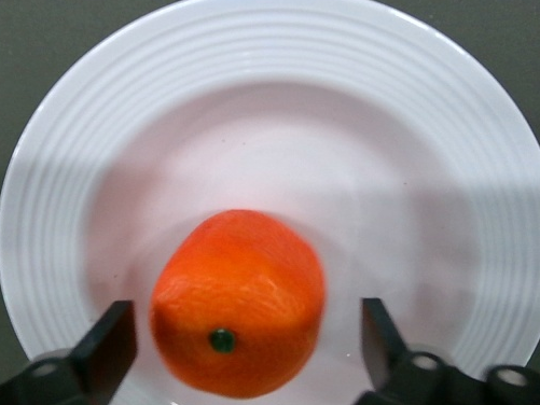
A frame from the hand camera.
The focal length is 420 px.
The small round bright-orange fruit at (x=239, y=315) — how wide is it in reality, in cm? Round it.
Looks like 6cm.
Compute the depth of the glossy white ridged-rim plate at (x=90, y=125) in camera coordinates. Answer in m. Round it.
The depth is 0.15m.
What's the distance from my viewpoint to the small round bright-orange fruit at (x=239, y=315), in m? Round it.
It's roughly 0.14m from the lens.
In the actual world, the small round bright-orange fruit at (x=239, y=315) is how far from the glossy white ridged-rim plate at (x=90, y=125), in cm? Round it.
Approximately 9cm.
